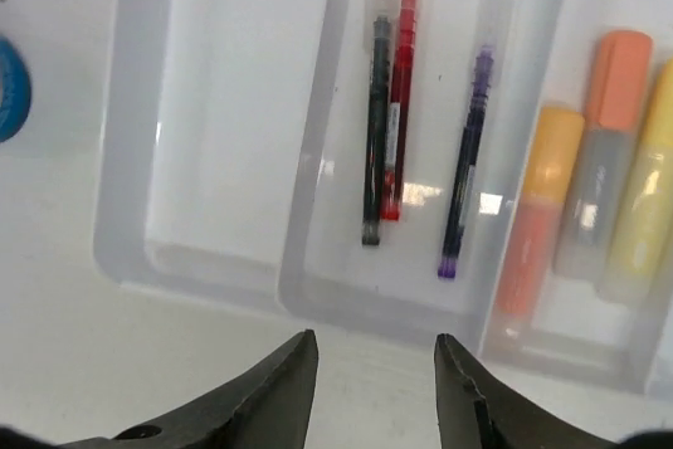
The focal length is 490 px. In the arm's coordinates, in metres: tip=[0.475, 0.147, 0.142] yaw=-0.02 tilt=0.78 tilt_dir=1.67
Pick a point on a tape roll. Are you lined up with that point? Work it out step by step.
Tape roll: at (13, 110)
Going straight down, the gripper lands at: (410, 295)
Gap right in the image: about -0.218 m
Gap up in the image: about 0.100 m
Image right, in the arm's axes = (cos(yaw), sin(yaw)) = (cos(-0.02), sin(-0.02)) = (1.000, -0.020)
Image up, in the arm's axes = (-sin(yaw), cos(yaw)) = (0.020, 1.000)
Move = gap right * image right + gap up * image up = -0.218 * (1.000, -0.020) + 0.100 * (0.020, 1.000) = (-0.216, 0.104) m
Target = tip + move = (0.475, 0.147) + (-0.216, 0.104) = (0.259, 0.251) m
Distance to move = sqrt((-0.216)^2 + 0.104^2) = 0.240 m
Lined up (within 0.02 m)? 0.240 >= 0.02, so no
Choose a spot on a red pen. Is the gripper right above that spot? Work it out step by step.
Red pen: at (408, 25)
Going straight down, the gripper lands at: (410, 295)
Gap right in the image: about -0.001 m
Gap up in the image: about 0.133 m
Image right, in the arm's axes = (cos(yaw), sin(yaw)) = (cos(-0.02), sin(-0.02)) = (1.000, -0.020)
Image up, in the arm's axes = (-sin(yaw), cos(yaw)) = (0.020, 1.000)
Move = gap right * image right + gap up * image up = -0.001 * (1.000, -0.020) + 0.133 * (0.020, 1.000) = (0.002, 0.133) m
Target = tip + move = (0.475, 0.147) + (0.002, 0.133) = (0.477, 0.280) m
Distance to move = sqrt(0.002^2 + 0.133^2) = 0.133 m
Lined up (within 0.02 m)? 0.133 >= 0.02, so no
